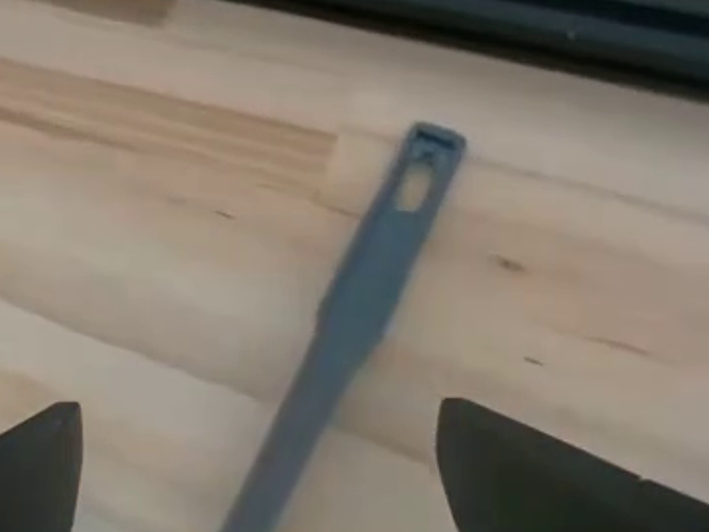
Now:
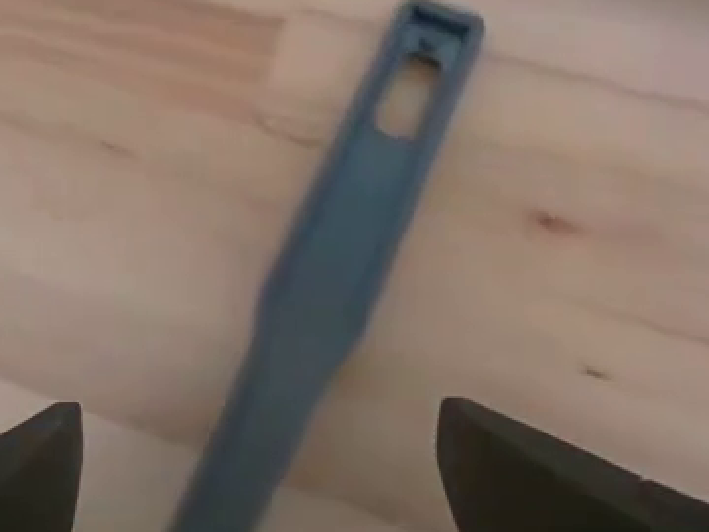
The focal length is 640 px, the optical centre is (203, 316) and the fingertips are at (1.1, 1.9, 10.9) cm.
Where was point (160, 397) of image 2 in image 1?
[251, 373]
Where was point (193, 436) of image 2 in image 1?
[274, 399]
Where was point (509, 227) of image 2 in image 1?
[480, 268]
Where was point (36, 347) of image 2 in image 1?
[174, 341]
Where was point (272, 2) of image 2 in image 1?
[330, 125]
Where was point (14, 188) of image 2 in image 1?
[162, 240]
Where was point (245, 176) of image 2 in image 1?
[309, 234]
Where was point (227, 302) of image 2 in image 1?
[296, 312]
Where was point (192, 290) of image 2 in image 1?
[273, 306]
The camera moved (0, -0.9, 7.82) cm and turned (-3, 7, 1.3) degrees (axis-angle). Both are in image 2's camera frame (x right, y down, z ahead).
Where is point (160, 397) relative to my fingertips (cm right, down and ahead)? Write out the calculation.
In image 1: (251, 373)
Lens distortion: small
Corrected for the turn = (251, 373) rotated by (3, -7, -1.3) degrees = (174, 339)
Disparity in y = 339 − 397 = -58 px
Pixels from centre = 339 − 316 = 23 px
Depth = (focal length × move down − pixels from centre × move ahead) / disparity = (640 × (-0.9) − 23 × 7.82) / (-58) = (-576 − 179.86) / (-58) = -755.86 / (-58) = 13.0 cm
Right of the camera = (x − centre x) × depth / focal length = (160 − 203) × 13.0 / 640 = -0.9 cm
Down from the camera = (y − centre y) × depth / focal length = (397 − 316) × 13.0 / 640 = 1.6 cm
Offset = (right, down, depth) − fingertips = (-0.9, 1.6, 13.0) − (1.1, 1.9, 10.9) = (-2.0, -0.3, 2.1) cm
Between the fingers? no
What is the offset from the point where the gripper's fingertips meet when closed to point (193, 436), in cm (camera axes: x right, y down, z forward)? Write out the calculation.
In image 1: (274, 399)
Lens distortion: small
Corrected for the turn = (274, 399) rotated by (3, -7, -1.3) degrees = (197, 364)
Disparity in y = 364 − 436 = -72 px
Pixels from centre = 364 − 316 = 48 px
Depth = (focal length × move down − pixels from centre × move ahead) / disparity = (640 × (-0.9) − 48 × 7.82) / (-72) = (-576 − 375.36) / (-72) = -951.36 / (-72) = 13.2 cm
Right of the camera = (x − centre x) × depth / focal length = (193 − 203) × 13.2 / 640 = -0.2 cm
Down from the camera = (y − centre y) × depth / focal length = (436 − 316) × 13.2 / 640 = 2.5 cm
Offset = (right, down, depth) − fingertips = (-0.2, 2.5, 13.2) − (1.1, 1.9, 10.9) = (-1.3, 0.6, 2.3) cm
Between the fingers? no
